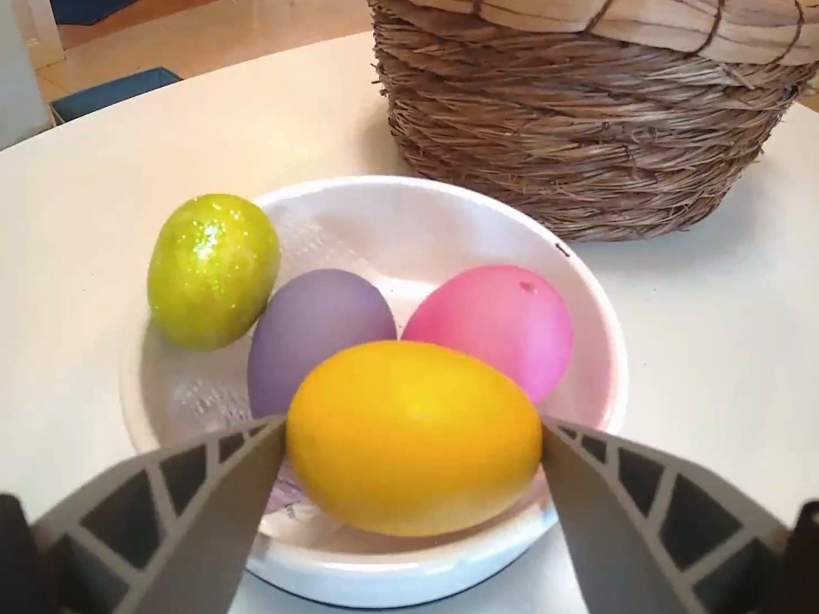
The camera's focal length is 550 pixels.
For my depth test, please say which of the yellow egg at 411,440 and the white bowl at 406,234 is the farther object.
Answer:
The white bowl sits farther back.
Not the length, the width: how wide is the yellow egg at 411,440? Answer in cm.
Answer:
Somewhere near 5.2 centimeters.
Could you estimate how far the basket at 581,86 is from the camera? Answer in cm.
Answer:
I'd estimate 20.3 centimeters.
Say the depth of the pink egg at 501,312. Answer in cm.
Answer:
Maybe 14.0 centimeters.
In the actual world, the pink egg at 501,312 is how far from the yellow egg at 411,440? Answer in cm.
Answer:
Estimated: 4.9 centimeters.
